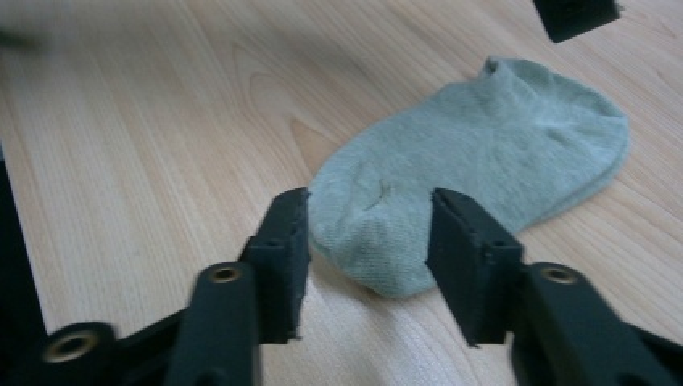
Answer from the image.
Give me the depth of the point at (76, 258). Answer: 14.3 cm.
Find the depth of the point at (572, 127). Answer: 18.8 cm.
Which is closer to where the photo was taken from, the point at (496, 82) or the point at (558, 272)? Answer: The point at (558, 272).
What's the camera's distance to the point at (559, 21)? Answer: 14.4 cm.
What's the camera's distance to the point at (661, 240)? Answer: 16.6 cm.
